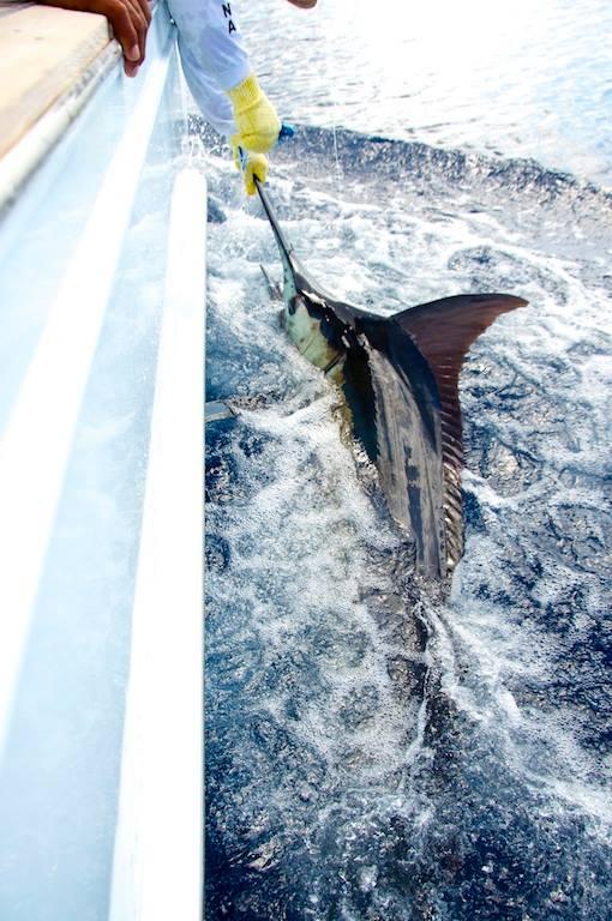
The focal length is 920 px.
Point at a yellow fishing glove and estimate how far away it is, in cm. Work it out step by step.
Pixel: (253, 118)
Endpoints: (246, 78), (262, 152)
Apparent size = √((262 − 246)² + (152 − 78)²) = 76 px
Real size ≈ 21.0 cm
Distance from the camera = focal length × real size ÷ apparent size = 920 × 21.0 ÷ 76 = 254.2 cm
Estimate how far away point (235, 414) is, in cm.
206.4
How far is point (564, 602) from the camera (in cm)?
165.4
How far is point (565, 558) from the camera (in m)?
1.74
